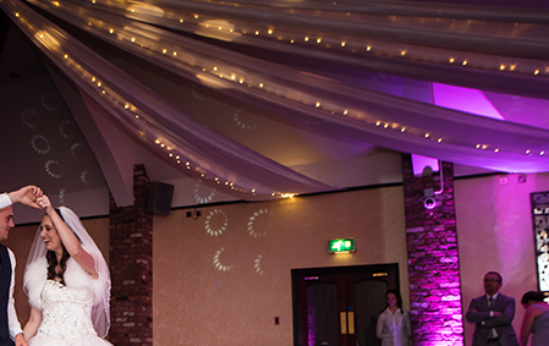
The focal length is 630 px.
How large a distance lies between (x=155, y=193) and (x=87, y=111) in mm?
1558

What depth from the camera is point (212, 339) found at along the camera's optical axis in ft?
28.1

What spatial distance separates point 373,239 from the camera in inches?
315

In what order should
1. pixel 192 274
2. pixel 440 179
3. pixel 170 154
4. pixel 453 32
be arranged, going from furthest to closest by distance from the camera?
pixel 192 274 → pixel 440 179 → pixel 170 154 → pixel 453 32

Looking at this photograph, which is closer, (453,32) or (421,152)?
(453,32)

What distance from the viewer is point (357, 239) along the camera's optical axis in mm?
8065

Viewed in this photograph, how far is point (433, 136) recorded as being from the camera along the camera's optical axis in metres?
4.72

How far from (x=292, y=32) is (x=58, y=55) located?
1852 millimetres

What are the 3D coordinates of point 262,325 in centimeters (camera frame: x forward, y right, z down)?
(832, -17, 204)

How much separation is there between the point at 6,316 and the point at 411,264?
212 inches

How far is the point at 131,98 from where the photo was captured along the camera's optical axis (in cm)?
470

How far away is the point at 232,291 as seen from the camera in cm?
856

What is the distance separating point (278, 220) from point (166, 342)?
2426 mm

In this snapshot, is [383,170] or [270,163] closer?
[270,163]

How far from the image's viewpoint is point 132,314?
877cm

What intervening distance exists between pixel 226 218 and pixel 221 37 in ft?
17.7

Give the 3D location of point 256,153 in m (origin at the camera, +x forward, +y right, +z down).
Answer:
(5.73, -0.18, -0.17)

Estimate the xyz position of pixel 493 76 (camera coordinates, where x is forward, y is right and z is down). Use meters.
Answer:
(3.68, 1.19, -0.52)

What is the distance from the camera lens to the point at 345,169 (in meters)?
8.24

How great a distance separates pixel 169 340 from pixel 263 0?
6659 mm

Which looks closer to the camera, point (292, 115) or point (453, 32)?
point (453, 32)

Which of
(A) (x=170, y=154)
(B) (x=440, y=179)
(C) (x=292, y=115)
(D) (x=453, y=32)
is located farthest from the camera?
(B) (x=440, y=179)

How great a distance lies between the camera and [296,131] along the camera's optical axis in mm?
7984
